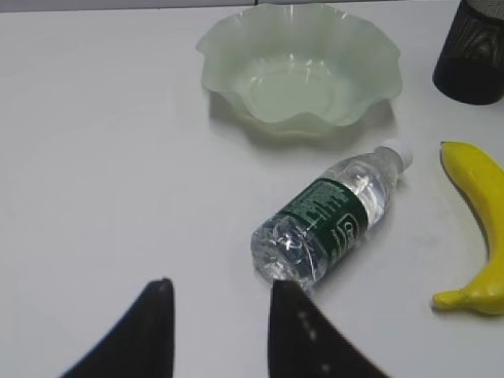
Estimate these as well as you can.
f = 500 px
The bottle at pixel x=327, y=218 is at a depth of 37.3 cm.
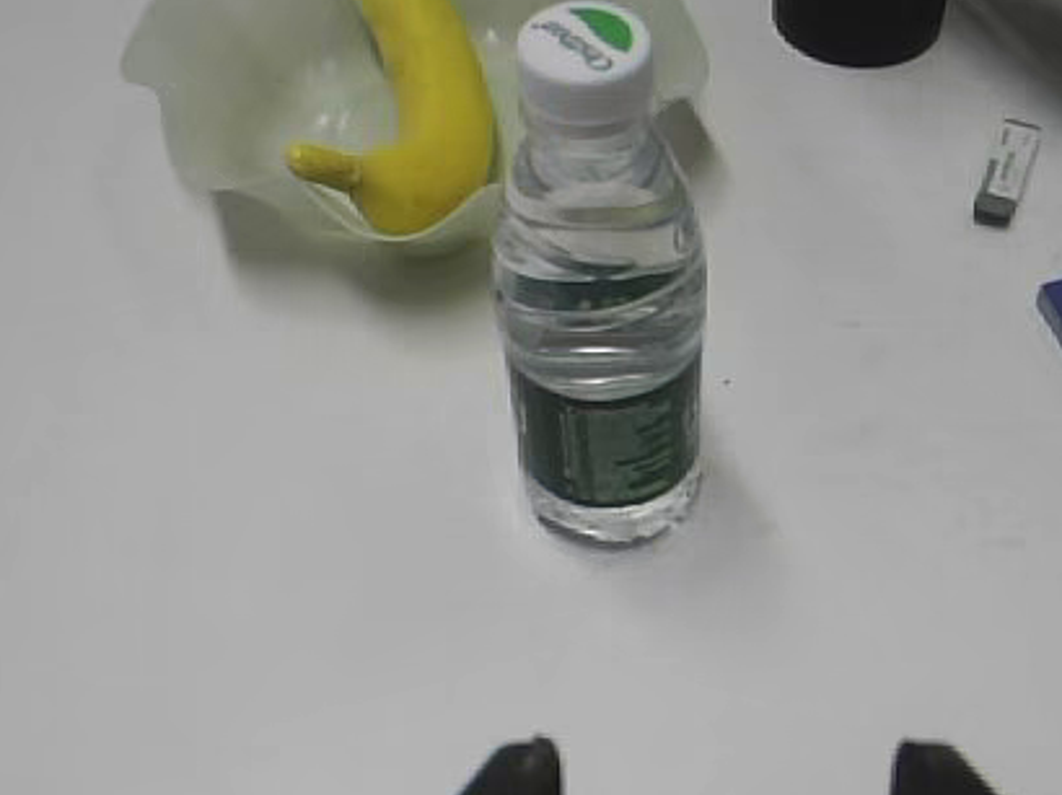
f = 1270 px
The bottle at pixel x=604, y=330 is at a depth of 32.5 cm.
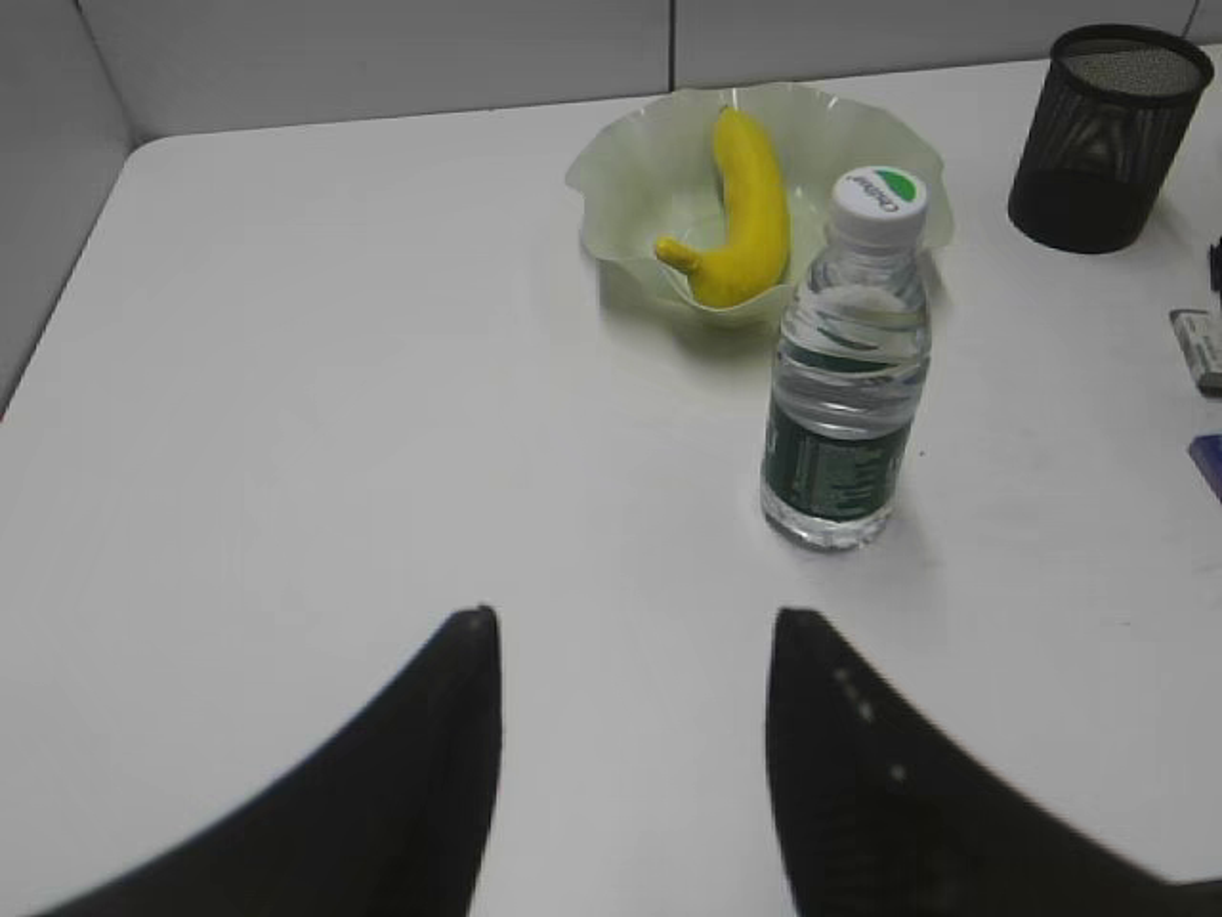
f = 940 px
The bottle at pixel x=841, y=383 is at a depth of 34.1 cm.
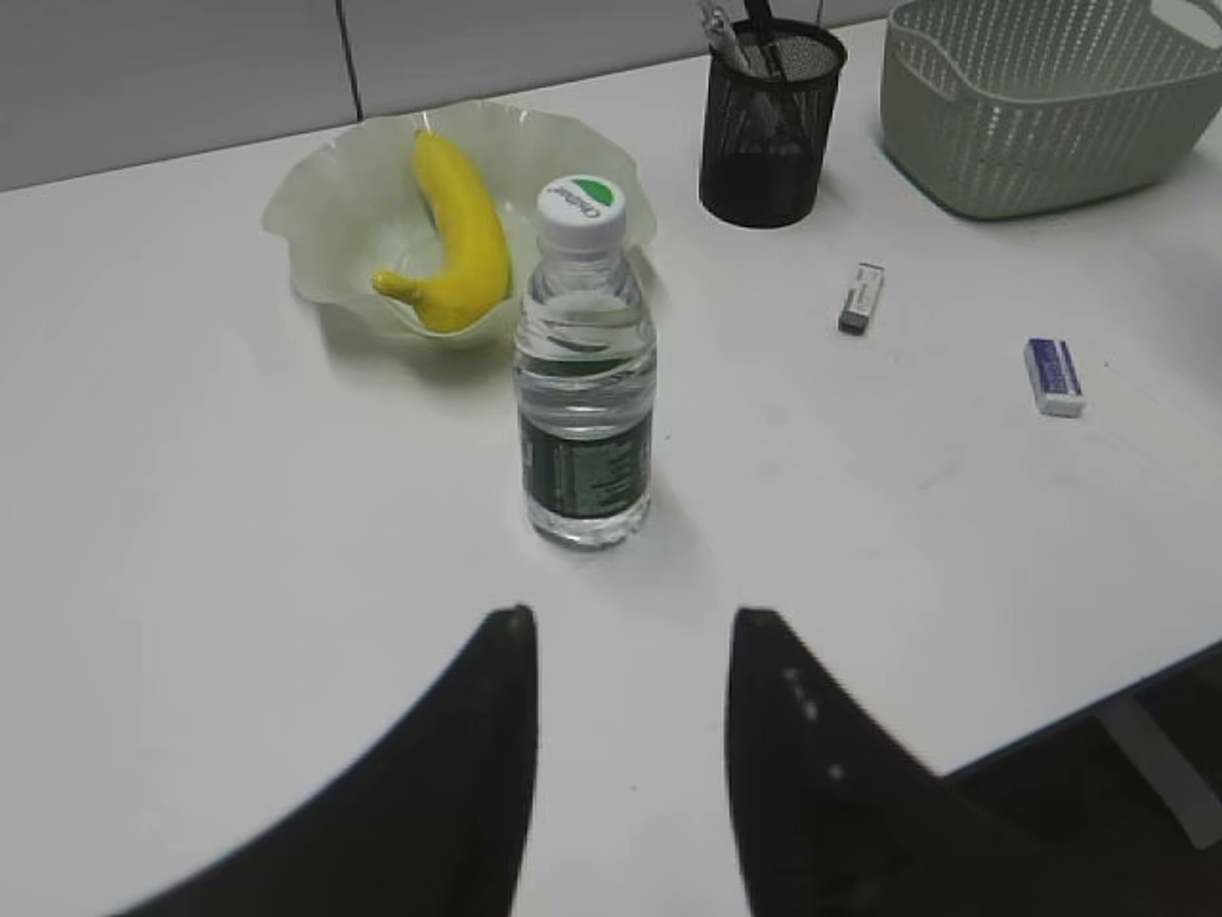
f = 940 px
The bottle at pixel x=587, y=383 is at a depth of 34.9 cm.
